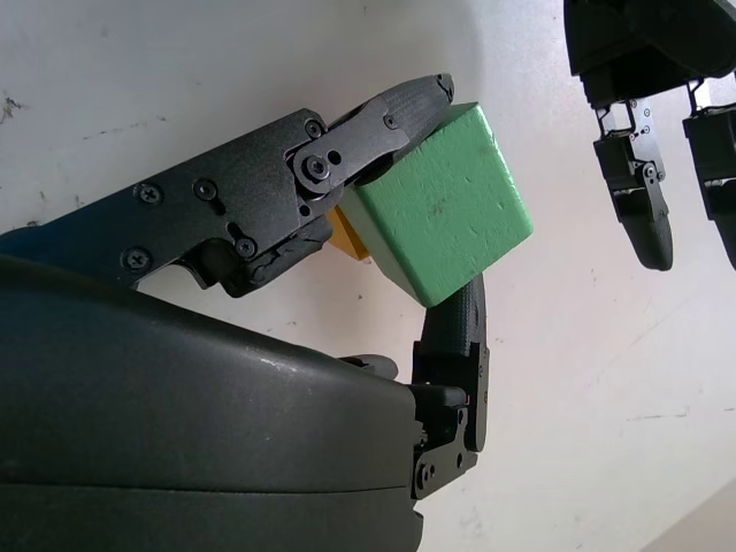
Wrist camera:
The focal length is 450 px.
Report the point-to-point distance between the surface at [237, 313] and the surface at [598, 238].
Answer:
28.5 centimetres
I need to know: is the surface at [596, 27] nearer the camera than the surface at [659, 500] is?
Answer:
yes
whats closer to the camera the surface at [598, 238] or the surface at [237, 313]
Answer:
the surface at [237, 313]
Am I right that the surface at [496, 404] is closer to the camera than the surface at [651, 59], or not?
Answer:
no
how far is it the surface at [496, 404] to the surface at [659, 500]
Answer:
29.8 centimetres
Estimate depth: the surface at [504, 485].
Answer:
40.6 centimetres
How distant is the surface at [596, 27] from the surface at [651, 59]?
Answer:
3.2 centimetres
